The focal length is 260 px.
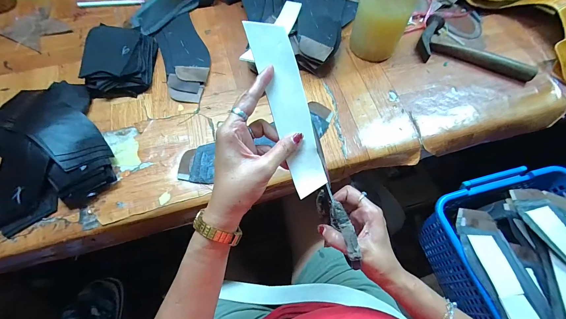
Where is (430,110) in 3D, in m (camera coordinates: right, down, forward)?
(0.268, -0.088, 0.476)

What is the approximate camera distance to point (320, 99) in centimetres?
48.3

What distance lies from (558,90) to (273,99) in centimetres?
56.9

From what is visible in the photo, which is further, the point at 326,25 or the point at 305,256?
the point at 305,256

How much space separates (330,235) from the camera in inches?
12.36

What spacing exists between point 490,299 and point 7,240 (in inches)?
28.95

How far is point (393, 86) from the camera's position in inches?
19.69

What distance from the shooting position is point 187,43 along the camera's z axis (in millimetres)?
544

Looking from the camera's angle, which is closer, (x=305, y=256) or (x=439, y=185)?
(x=305, y=256)

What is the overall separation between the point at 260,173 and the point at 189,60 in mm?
365

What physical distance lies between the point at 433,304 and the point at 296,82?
12.02 inches

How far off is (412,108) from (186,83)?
41.6cm

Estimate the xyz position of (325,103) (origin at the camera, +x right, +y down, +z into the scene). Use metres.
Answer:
(0.078, -0.101, 0.479)

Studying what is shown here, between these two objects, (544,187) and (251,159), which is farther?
(544,187)

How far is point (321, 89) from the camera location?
0.493m

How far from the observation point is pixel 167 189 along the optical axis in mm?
403

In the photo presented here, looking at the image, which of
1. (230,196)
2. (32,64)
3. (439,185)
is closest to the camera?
(230,196)

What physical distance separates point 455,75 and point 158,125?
567 millimetres

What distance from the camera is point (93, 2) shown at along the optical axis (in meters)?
0.591

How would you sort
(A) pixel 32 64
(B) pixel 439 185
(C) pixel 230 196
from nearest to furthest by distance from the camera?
1. (C) pixel 230 196
2. (A) pixel 32 64
3. (B) pixel 439 185

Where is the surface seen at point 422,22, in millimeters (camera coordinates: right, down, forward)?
(311, -307, 589)

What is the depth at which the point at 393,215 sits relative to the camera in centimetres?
81.3

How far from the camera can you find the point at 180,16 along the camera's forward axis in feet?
1.908
